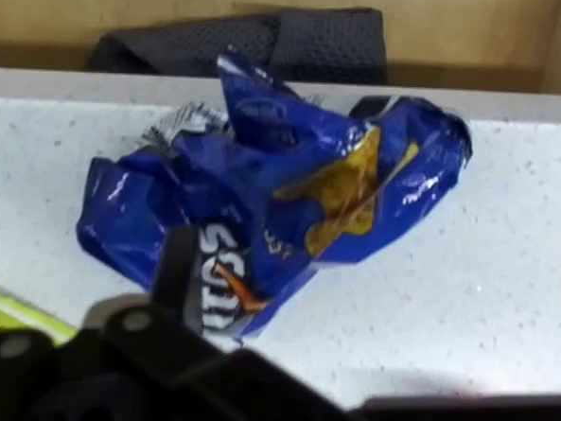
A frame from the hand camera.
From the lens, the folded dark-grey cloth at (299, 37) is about 15 inches away.
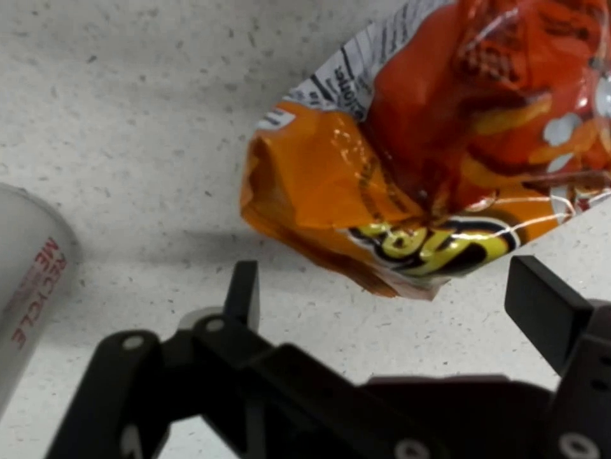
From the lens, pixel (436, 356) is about 9 inches away.
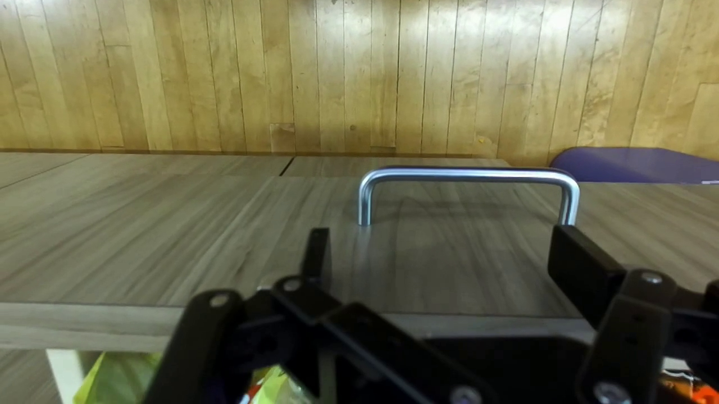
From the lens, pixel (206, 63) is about 34 inches away.
